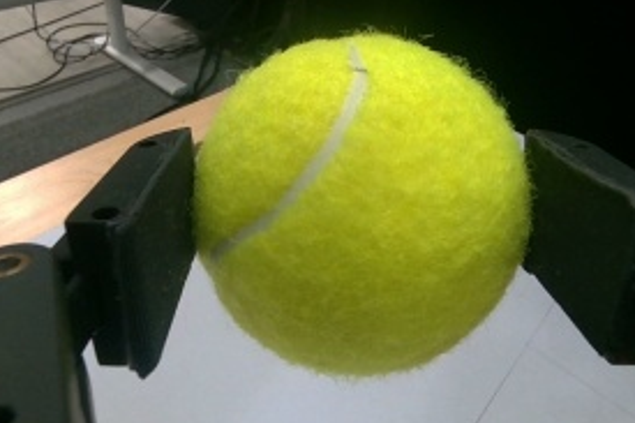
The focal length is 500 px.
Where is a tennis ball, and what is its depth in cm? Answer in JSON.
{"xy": [361, 197], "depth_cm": 8.4}
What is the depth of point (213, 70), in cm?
193.2
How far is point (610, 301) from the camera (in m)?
0.082
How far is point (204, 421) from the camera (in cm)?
27.1
